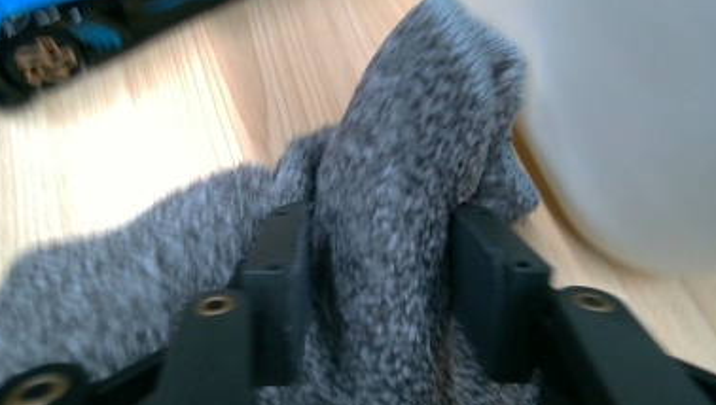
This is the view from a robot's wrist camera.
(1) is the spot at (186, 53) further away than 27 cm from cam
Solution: no
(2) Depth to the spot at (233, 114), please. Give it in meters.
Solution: around 0.143 m
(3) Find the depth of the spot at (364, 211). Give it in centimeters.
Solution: around 9.2 cm
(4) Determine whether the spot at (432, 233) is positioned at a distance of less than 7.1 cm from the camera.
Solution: no
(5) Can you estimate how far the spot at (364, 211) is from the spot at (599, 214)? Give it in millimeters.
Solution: around 102 mm
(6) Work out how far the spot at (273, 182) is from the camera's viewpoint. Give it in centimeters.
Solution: around 11.7 cm
